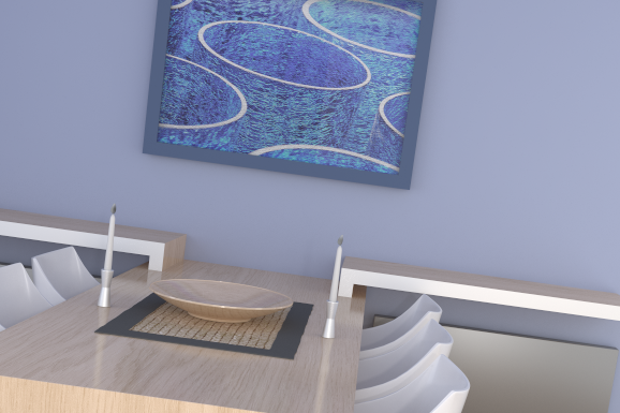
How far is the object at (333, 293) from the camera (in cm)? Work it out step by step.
Edges: (339, 236), (328, 338)
Real size ≈ 34.1 cm
Apparent size = √((339 − 328)² + (338 − 236)²) = 103 px
Focal length ≈ 950 px
Depth = focal length × real size ÷ apparent size = 950 × 34.1 ÷ 103 = 314.5 cm
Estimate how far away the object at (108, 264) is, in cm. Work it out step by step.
Edges: (112, 206), (105, 307)
Real size ≈ 33.9 cm
Apparent size = √((112 − 105)² + (307 − 206)²) = 101 px
Depth = focal length × real size ÷ apparent size = 950 × 33.9 ÷ 101 = 318.9 cm
